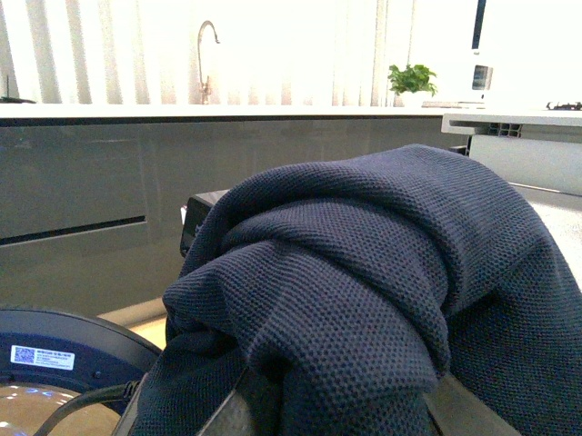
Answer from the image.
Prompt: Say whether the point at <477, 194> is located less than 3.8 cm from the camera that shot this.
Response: No

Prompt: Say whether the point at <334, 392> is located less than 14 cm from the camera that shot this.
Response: Yes

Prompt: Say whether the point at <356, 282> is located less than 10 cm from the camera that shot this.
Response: Yes

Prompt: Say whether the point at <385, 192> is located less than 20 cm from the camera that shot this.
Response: Yes

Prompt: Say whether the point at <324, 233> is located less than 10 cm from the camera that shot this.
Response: Yes

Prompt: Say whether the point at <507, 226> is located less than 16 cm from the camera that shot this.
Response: Yes

